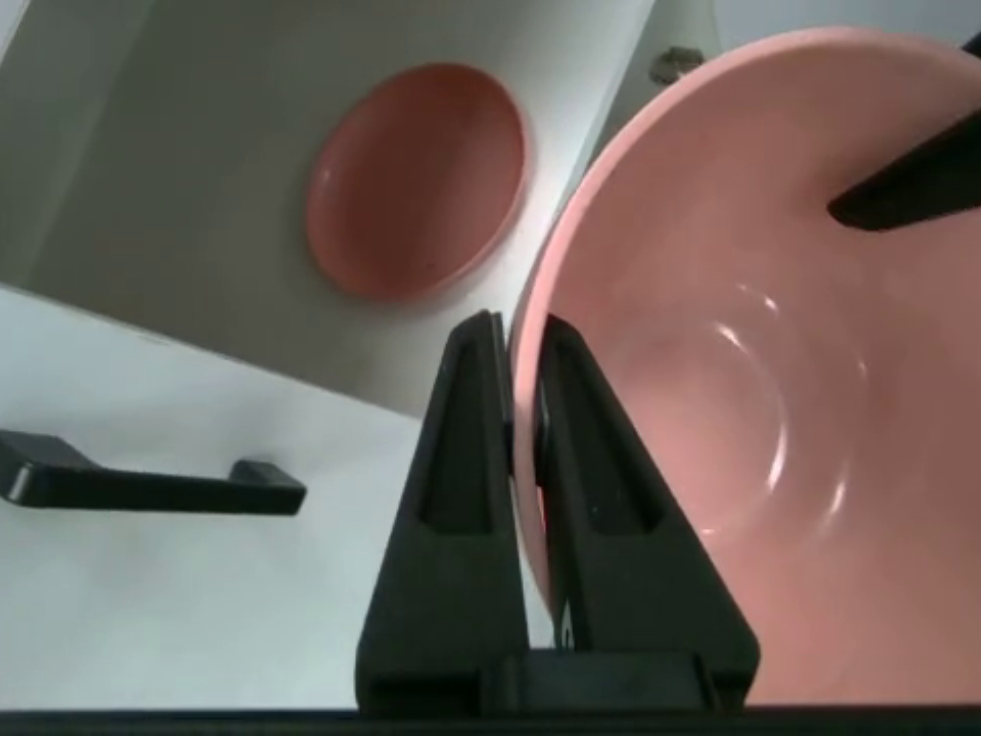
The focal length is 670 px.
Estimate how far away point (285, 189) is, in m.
0.501
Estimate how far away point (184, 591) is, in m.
0.223
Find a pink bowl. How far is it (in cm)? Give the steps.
Position in the image: (417, 180)
Edge pixels: (326, 275), (508, 93)
Size in pixels = √((508 - 326)² + (275 - 93)²) = 257 px
True size ≈ 16.6 cm
Depth = focal length · true size / size in pixels = 670 · 16.6 / 257 = 43.3 cm
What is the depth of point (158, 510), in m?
0.189
